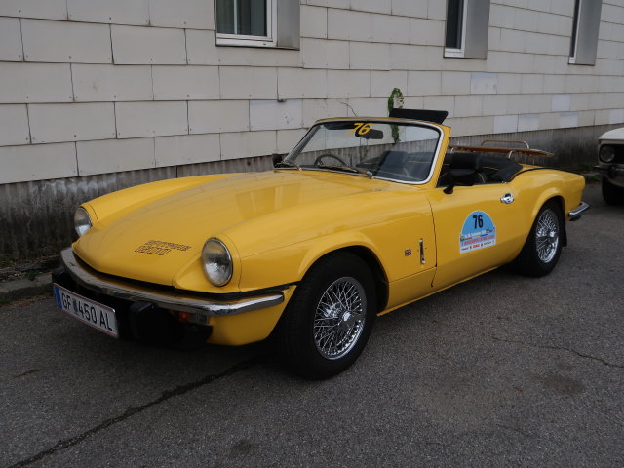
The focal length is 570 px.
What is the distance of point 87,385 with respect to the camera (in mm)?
3029

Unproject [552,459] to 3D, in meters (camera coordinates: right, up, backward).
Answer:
(1.03, -0.96, -2.41)

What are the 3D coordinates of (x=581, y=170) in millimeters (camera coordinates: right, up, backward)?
(5378, 1274, -11273)

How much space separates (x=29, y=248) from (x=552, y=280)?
460cm

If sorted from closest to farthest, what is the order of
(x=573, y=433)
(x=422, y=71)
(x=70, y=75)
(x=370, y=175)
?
(x=573, y=433), (x=370, y=175), (x=70, y=75), (x=422, y=71)

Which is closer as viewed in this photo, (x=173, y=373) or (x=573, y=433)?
(x=573, y=433)

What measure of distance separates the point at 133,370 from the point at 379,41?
19.5 feet

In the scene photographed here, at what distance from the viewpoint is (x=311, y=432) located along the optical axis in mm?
2607

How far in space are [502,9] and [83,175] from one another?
24.7 feet

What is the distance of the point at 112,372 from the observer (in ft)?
10.4

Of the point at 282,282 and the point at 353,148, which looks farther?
the point at 353,148

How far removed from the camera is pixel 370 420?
2701mm

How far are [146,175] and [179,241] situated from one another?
10.2ft

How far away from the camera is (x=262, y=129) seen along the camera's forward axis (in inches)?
262

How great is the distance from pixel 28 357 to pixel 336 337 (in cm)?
186

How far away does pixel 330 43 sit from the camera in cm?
709

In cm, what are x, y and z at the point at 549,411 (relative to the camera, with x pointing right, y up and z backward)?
(117, -87, -277)

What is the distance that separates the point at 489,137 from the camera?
9961mm

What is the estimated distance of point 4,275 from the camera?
4.64m

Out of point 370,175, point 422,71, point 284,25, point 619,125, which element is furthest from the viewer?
point 619,125

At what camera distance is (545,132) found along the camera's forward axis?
11000 millimetres

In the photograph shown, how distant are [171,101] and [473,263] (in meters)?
3.55

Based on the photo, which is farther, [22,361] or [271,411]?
[22,361]
